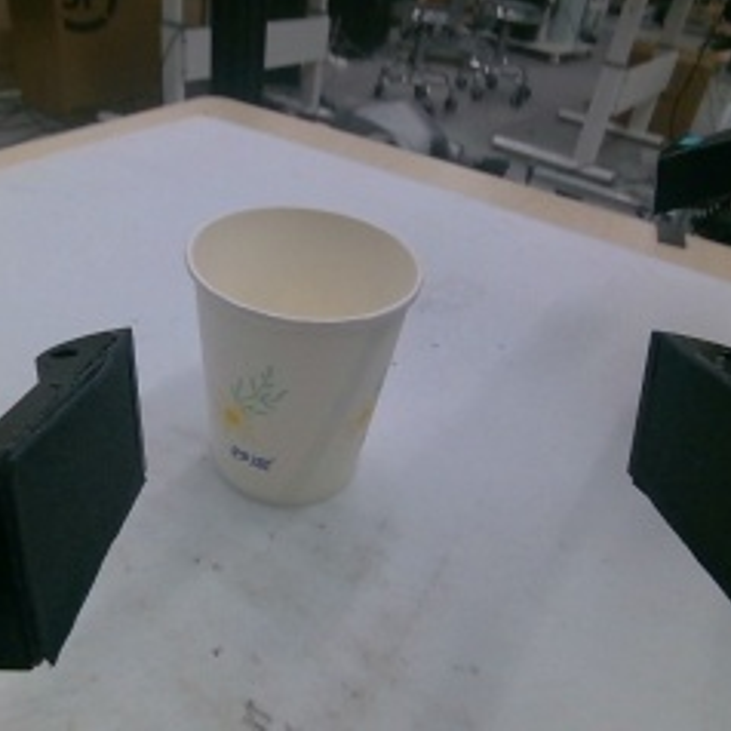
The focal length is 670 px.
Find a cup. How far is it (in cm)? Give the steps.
Position in the image: (308, 277)
Opposite edges: (304, 210), (304, 502)
Span in pixels = 502 - 210 = 292 px
Actual span ~ 9.8 cm
Depth = focal length * actual span / span in pixels = 670 * 9.8 / 292 = 22.5 cm
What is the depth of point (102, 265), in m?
0.341
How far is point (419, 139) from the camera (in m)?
1.896
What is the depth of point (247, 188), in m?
0.441
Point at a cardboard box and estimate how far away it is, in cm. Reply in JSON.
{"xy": [87, 35], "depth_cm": 223.7}
